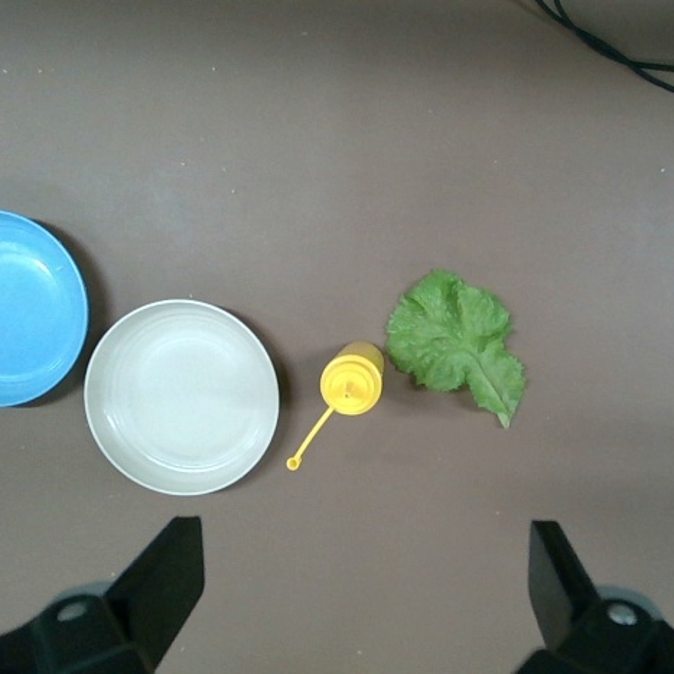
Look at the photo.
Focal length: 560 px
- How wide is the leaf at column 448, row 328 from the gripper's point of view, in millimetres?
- Approx. 144 millimetres
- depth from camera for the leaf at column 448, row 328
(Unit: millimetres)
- Approx. 559 millimetres
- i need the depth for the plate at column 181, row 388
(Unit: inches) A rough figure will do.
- Approx. 23 inches
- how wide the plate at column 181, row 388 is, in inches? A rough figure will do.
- Approx. 8 inches
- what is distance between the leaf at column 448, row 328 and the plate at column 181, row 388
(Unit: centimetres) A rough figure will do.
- Approx. 28 centimetres
